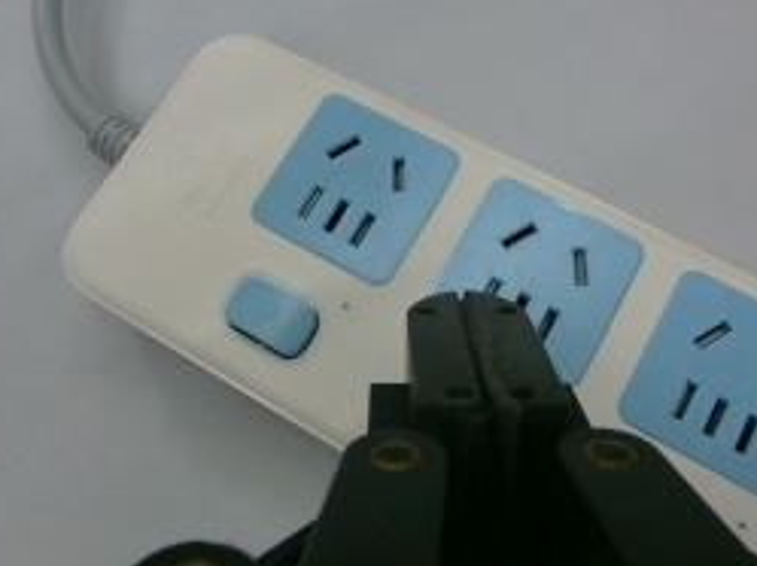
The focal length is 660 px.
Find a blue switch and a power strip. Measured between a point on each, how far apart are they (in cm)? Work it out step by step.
Blue switch: pixel (272, 314), depth ≈ 13.2 cm
Power strip: pixel (296, 208), depth ≈ 13.9 cm
Gap in the image plane ≈ 2.3 cm
Depth gap = 13.9 − 13.2 = 0.7 cm
Total distance = √(gap in the image plane² + depth gap²) = √(2.3² + 0.7²) = 2.4 cm
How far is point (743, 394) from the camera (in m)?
0.12
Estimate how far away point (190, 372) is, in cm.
16.2
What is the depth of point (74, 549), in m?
0.15
